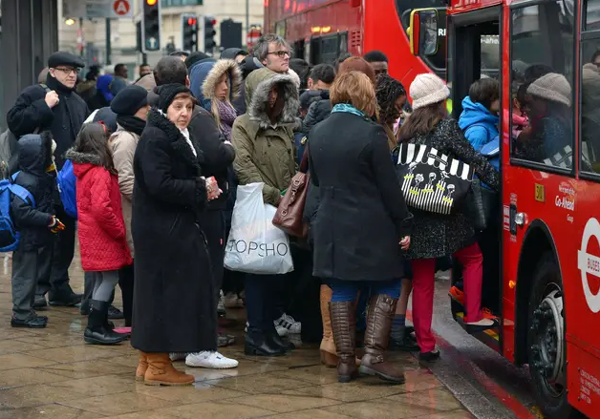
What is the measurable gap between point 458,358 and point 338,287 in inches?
72.9

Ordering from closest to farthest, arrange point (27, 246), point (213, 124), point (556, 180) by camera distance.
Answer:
point (556, 180) → point (213, 124) → point (27, 246)

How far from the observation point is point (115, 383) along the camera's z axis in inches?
493

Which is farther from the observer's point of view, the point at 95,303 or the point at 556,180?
the point at 95,303

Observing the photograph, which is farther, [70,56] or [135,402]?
[70,56]

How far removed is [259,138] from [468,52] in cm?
224

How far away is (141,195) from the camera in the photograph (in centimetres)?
1205

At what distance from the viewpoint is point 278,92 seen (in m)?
13.9

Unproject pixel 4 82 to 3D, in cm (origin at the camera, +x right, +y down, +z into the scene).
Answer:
(-483, -207, 3333)

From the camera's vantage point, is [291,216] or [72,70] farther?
[72,70]

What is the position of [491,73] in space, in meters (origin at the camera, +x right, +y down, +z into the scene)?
(1.35, -0.96, 14.36)

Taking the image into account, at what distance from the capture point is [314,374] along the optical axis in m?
13.1

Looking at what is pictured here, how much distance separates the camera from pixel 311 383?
41.4 ft

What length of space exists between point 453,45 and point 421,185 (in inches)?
104

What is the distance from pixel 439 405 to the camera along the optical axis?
38.4 ft

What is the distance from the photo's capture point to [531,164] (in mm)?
11783

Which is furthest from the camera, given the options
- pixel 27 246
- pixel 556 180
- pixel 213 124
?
pixel 27 246

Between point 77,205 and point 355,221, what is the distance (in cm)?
300

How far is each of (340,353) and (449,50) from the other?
12.0ft

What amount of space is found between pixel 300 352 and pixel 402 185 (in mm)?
1725

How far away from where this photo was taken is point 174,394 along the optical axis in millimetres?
12034

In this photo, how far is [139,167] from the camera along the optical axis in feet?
39.4

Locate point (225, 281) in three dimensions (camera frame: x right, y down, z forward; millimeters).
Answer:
(-583, 564, 16076)
